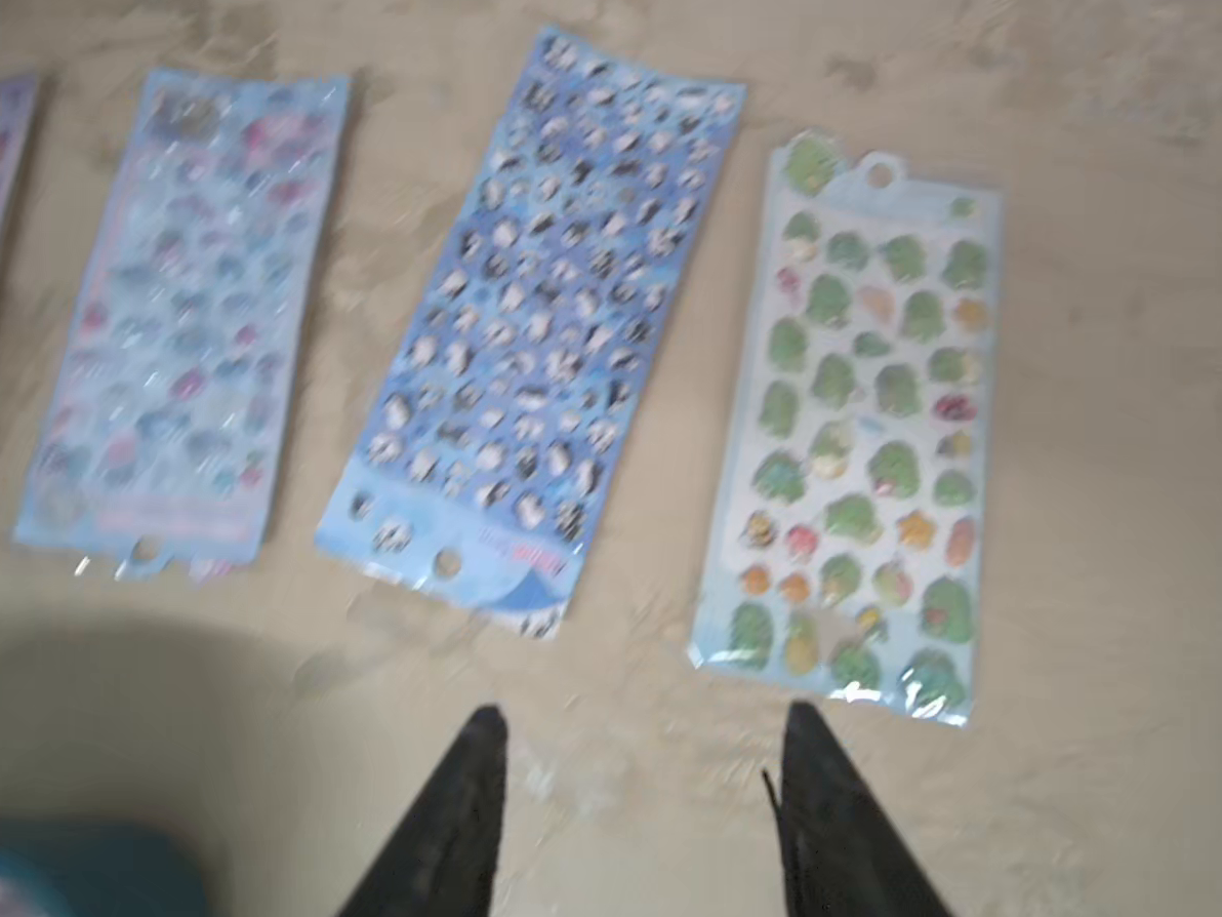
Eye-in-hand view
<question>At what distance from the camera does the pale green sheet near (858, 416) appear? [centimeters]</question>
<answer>Approximately 26.6 centimeters.</answer>
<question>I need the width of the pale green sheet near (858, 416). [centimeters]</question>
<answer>It's about 9.7 centimeters across.</answer>
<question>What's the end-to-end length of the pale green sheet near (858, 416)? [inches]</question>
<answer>close to 7.6 inches</answer>
